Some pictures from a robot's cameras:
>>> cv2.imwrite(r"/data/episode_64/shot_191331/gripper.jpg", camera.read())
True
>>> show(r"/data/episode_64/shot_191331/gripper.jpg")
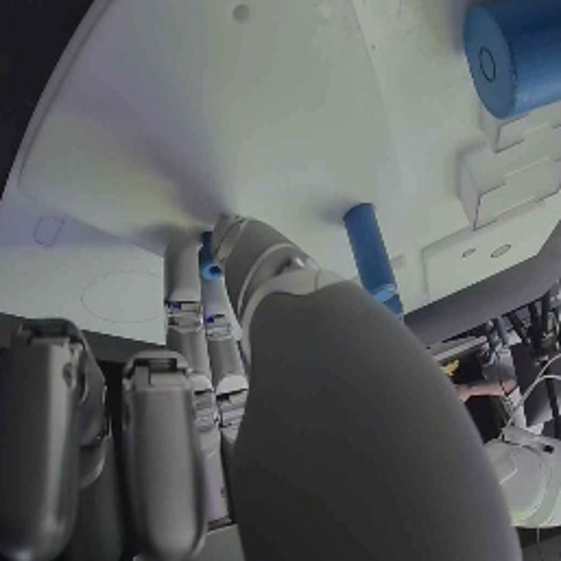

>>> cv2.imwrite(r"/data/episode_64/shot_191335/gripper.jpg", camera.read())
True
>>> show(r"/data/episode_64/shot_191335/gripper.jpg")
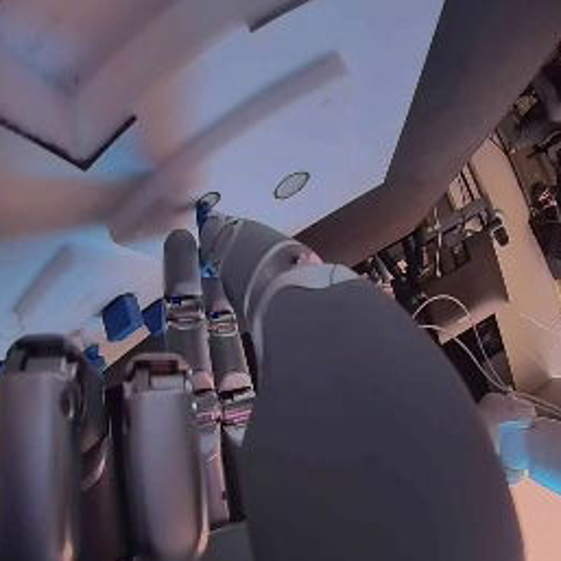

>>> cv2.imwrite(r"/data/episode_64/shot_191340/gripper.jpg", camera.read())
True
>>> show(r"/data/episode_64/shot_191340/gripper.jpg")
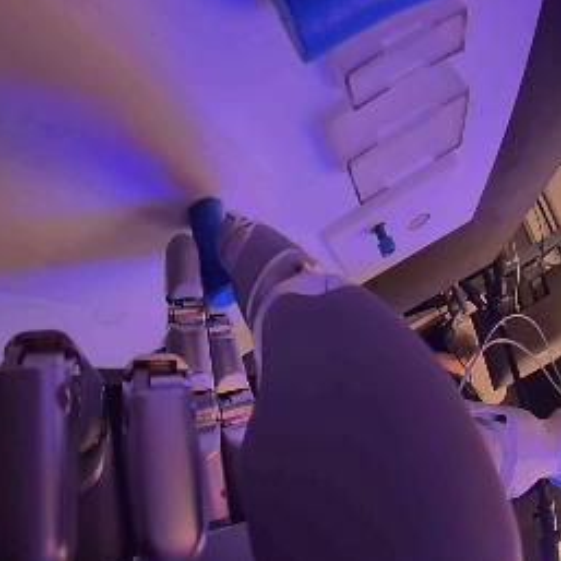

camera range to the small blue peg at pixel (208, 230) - 12.5 centimetres.
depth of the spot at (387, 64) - 10.0 centimetres.
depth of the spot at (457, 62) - 11.9 centimetres.
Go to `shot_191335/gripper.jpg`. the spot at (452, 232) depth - 131.2 centimetres.
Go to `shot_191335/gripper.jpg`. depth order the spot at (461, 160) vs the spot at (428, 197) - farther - The spot at (428, 197).
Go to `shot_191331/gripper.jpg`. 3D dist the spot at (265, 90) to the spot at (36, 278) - 15.0 centimetres.
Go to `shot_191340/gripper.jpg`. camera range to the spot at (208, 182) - 13.0 centimetres.
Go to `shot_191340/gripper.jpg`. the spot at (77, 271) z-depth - 13.0 centimetres.
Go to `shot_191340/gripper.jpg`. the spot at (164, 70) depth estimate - 8.3 centimetres.
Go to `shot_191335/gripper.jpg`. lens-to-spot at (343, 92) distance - 11.9 centimetres.
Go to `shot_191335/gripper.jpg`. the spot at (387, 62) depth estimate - 11.6 centimetres.
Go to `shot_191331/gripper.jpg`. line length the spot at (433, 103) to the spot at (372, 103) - 3.1 centimetres.
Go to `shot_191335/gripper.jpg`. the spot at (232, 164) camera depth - 12.1 centimetres.
